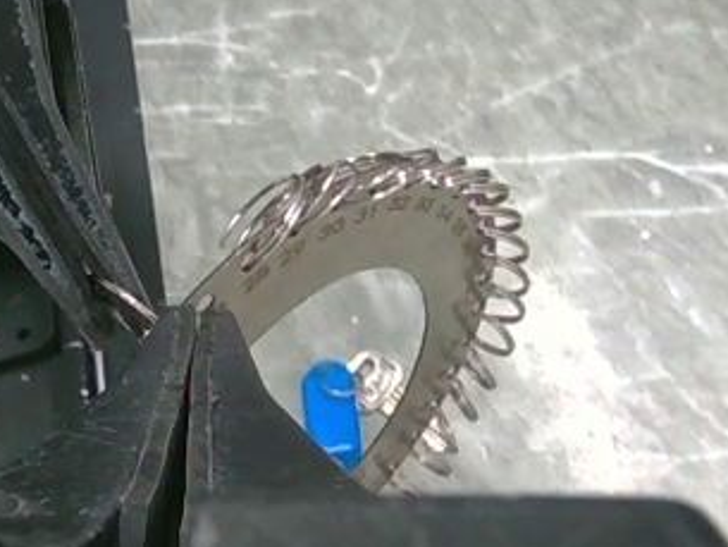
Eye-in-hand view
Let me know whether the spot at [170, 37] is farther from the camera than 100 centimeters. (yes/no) no
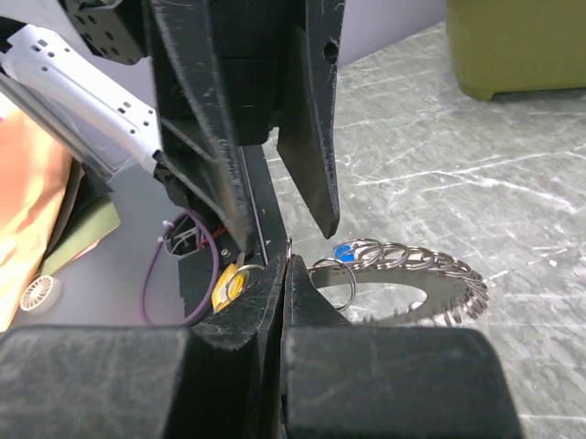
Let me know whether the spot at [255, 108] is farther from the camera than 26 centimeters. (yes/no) no
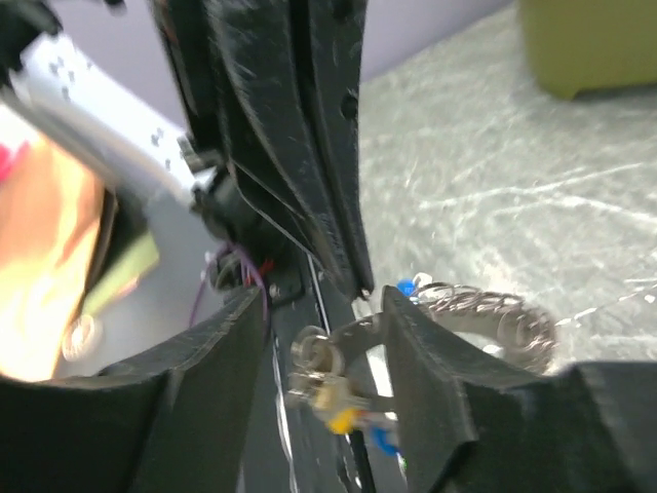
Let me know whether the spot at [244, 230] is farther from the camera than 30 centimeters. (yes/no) yes
